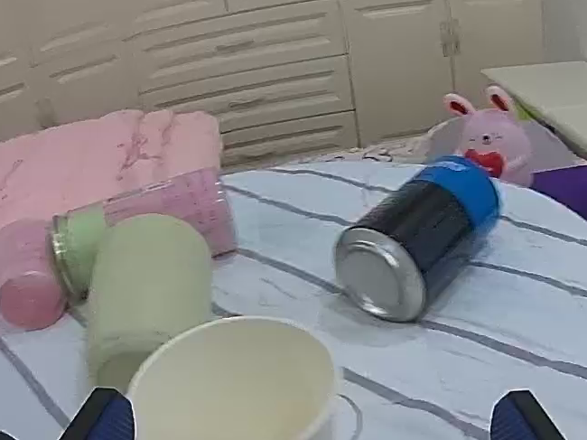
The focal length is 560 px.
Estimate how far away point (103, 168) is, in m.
1.18
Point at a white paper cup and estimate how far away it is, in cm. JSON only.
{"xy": [231, 402], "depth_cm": 21.3}
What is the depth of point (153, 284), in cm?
29.6
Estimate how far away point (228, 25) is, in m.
1.86
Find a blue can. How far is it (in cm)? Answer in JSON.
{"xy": [412, 243], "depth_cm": 30.2}
